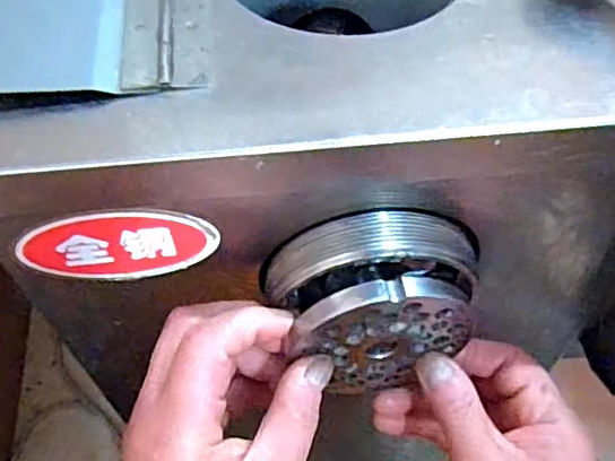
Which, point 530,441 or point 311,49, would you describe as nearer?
point 311,49

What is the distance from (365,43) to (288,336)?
0.118 metres

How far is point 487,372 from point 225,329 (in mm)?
130

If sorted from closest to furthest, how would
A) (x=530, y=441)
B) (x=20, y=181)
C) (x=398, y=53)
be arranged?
1. (x=20, y=181)
2. (x=398, y=53)
3. (x=530, y=441)

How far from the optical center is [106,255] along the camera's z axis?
0.255 metres

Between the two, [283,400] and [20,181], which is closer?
[20,181]

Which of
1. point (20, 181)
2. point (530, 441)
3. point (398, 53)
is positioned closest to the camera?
point (20, 181)

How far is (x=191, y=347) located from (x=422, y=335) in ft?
0.322

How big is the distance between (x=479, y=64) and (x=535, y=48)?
0.025 metres

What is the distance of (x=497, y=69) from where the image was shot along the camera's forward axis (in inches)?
9.19

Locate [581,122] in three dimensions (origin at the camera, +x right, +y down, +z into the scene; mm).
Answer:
(93, -36, 218)

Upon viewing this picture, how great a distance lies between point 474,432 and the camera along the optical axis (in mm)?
264

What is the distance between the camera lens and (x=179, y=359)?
0.236 meters

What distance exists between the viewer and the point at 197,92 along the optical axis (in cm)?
22.5

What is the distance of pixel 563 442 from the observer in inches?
10.62

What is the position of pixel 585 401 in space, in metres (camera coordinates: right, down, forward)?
(0.236, 0.146, 0.549)

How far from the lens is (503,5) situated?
25.5 centimetres

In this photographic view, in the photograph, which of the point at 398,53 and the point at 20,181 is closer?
the point at 20,181

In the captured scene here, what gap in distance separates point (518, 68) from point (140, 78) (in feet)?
0.444

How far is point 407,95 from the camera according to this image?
22.7 centimetres

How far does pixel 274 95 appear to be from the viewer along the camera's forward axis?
0.226 metres

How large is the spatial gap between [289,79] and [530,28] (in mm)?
96

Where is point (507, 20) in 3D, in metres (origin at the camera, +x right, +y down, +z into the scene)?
(0.077, -0.081, 0.250)
